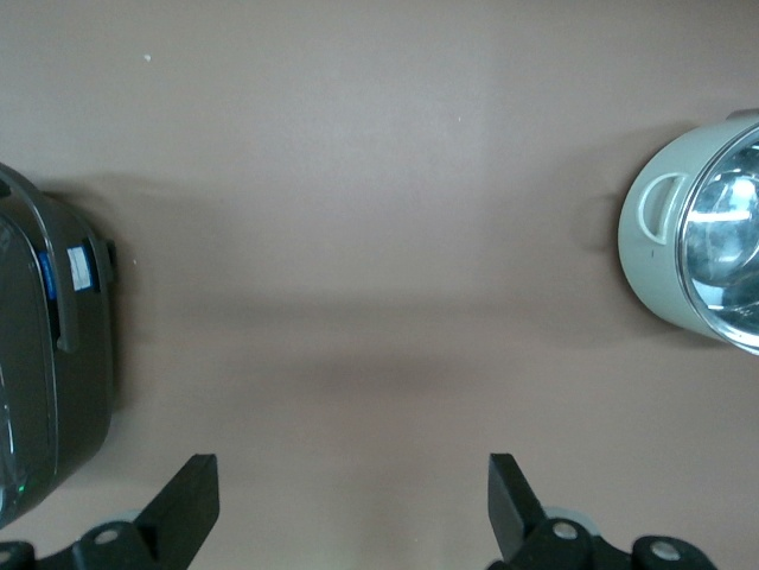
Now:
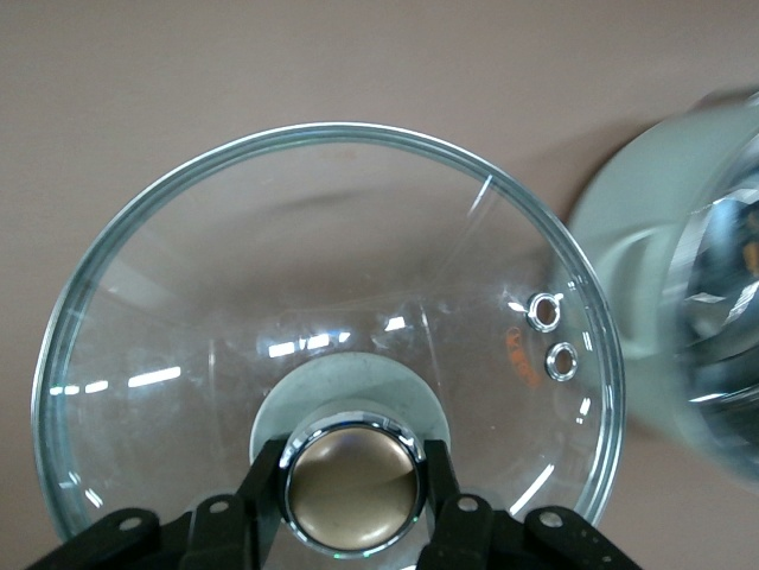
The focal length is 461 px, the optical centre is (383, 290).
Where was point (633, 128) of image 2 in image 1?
[688, 129]
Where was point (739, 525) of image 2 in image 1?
[718, 416]
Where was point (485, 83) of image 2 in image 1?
[596, 87]
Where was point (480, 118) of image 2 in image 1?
[589, 108]
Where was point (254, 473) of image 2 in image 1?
on the gripper
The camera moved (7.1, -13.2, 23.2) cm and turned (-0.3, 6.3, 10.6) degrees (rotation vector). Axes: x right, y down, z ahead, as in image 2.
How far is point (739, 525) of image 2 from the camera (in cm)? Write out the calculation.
Match in image 1: (718, 416)
Lens distortion: small
Corrected for the turn = (718, 416) rotated by (0.3, -6.3, -10.6) degrees = (661, 350)
Disparity in y = 350 - 525 = -175 px
Pixels from centre = 350 - 290 = 60 px
Depth = (focal length × move down - pixels from centre × move ahead) / disparity = (461 × (-13.2) - 60 × 23.2) / (-175) = (-6085.2 - 1392) / (-175) = -7477.2 / (-175) = 42.7 cm
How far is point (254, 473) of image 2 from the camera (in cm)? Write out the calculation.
Match in image 1: it moves with the camera, so can't triangulate
Depth by eye ≈ 13.4 cm
